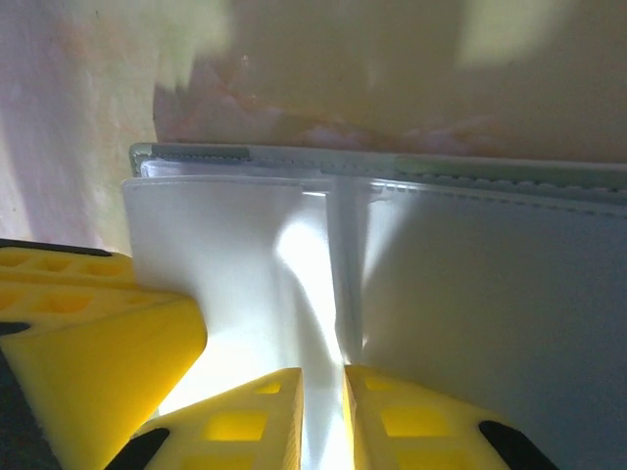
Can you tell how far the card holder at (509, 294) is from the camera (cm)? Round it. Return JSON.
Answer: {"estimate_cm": 6}
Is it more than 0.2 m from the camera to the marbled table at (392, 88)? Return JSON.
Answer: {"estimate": false}
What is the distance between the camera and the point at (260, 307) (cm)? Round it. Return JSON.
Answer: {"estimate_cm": 10}
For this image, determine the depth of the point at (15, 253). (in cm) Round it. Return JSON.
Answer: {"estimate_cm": 11}
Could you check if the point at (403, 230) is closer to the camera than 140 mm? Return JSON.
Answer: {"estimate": true}
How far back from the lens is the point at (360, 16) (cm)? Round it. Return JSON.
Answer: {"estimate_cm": 7}
